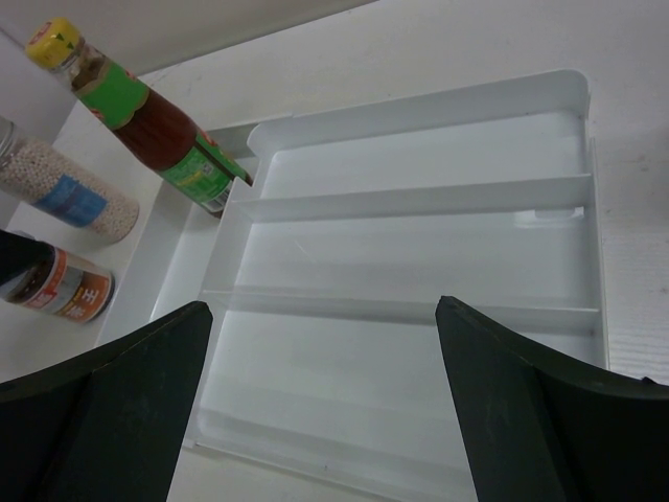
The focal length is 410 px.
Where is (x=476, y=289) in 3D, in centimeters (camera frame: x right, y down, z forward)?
(8.9, 2.2, 26.1)

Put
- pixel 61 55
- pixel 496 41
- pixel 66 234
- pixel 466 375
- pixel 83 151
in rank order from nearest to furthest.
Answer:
pixel 466 375 → pixel 61 55 → pixel 496 41 → pixel 66 234 → pixel 83 151

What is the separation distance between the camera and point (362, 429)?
254 mm

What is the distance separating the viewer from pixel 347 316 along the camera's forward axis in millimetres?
292

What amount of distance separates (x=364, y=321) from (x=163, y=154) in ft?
0.640

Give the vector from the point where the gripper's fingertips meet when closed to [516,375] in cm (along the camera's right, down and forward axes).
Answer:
(4.2, 0.5, -6.6)

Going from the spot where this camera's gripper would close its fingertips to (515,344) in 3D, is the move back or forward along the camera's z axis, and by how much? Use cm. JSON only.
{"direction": "back", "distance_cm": 5.4}

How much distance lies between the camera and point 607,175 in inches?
10.15

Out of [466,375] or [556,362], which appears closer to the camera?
[556,362]

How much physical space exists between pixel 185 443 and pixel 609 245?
30.7cm

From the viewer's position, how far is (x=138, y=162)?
0.510 meters

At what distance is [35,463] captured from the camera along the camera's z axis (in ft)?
0.210

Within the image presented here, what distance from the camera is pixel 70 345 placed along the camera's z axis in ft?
1.354

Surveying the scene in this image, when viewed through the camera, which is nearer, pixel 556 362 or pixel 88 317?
pixel 556 362

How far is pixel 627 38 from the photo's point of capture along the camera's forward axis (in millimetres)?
294

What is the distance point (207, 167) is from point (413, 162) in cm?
16.7

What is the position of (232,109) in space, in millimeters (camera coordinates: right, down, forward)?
(-119, -167, 470)

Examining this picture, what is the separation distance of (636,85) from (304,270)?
266 mm

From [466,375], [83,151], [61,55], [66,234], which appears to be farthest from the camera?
[83,151]

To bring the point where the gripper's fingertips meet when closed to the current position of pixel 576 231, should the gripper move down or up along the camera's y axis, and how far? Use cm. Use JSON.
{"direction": "up", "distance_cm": 3.3}

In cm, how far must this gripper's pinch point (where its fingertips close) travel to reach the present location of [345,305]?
14.8

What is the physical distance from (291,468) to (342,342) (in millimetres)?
86

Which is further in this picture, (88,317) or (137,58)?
(137,58)

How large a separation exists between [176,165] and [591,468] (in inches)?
12.71

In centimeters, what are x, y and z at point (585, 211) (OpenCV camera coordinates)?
(15.4, -2.6, 25.1)

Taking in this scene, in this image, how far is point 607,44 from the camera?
29.8cm

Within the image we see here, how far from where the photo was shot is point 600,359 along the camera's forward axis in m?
0.208
